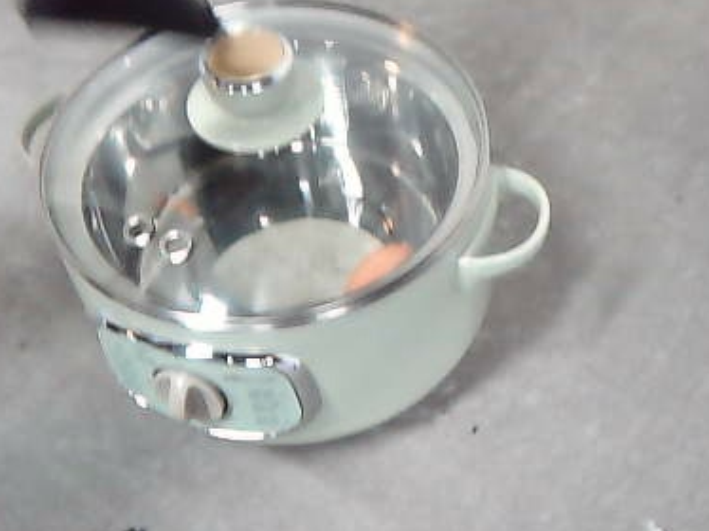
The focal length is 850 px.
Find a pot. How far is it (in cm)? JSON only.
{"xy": [364, 361], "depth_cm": 43.9}
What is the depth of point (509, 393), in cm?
53.1
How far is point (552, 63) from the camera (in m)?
0.687
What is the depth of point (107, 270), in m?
0.437
